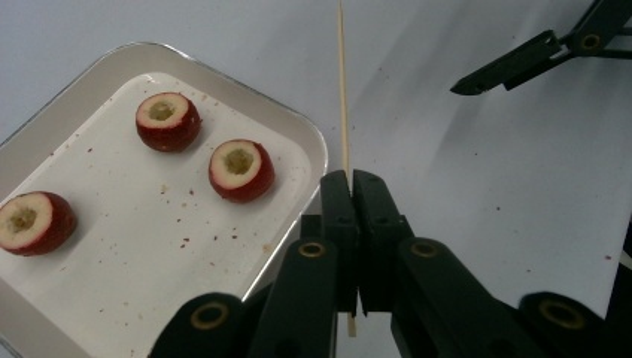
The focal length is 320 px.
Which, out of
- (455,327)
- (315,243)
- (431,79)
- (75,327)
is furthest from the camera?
(431,79)

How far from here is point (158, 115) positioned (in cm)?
16.7

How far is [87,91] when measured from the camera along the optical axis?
0.183 meters

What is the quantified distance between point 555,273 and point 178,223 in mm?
181

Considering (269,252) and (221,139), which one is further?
(221,139)

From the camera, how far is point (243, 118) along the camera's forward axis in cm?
18.4

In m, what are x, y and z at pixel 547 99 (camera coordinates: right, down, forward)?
(0.134, -0.046, 0.186)

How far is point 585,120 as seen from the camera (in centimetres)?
17.9

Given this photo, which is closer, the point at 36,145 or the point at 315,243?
the point at 315,243

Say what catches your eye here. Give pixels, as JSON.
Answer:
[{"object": "skewer", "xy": [343, 96]}]

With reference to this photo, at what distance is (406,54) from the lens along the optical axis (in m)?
0.203

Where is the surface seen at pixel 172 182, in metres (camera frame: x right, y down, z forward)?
(-0.076, 0.002, 0.169)

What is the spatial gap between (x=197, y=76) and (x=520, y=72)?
162 mm

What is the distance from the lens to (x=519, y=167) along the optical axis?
0.558 ft

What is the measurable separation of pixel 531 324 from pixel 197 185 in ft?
0.499

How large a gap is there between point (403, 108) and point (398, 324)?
0.459ft

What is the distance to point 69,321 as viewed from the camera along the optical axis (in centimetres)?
14.5

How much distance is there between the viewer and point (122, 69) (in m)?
0.193
